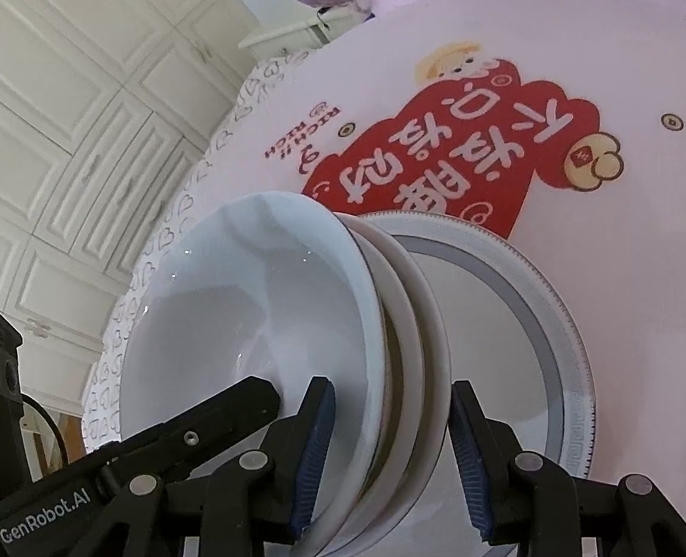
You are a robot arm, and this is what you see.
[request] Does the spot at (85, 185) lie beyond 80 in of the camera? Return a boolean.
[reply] false
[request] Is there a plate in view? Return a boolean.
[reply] true
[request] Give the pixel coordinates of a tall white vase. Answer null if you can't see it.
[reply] null
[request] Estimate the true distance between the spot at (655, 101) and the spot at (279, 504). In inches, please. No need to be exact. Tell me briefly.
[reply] About 12 in, straight-line.
